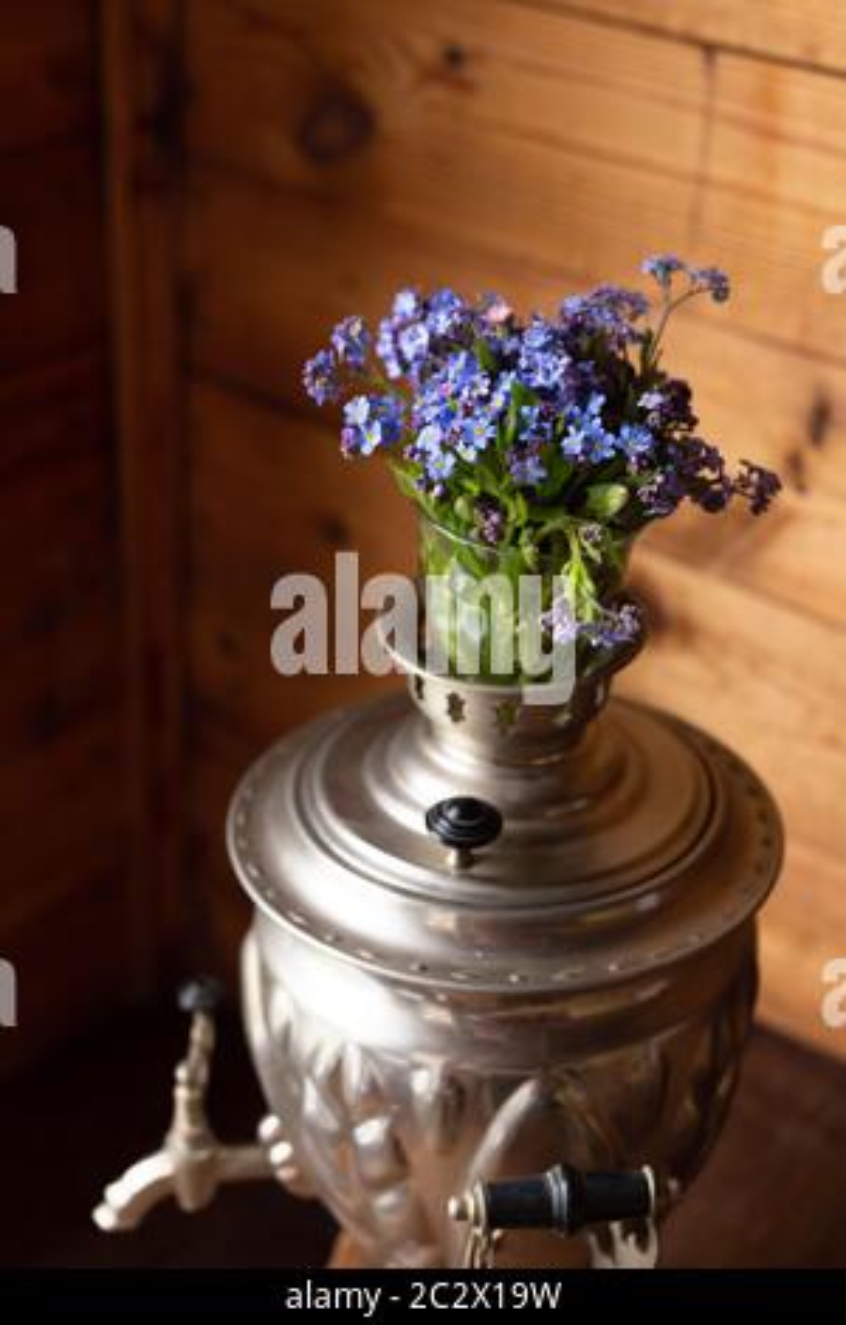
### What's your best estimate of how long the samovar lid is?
22.7 cm

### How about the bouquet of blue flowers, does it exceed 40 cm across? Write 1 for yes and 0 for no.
0

